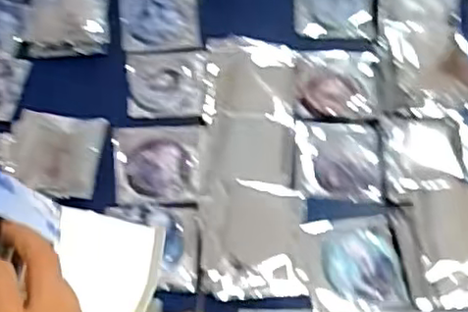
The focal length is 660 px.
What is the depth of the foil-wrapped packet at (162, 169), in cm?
72.6
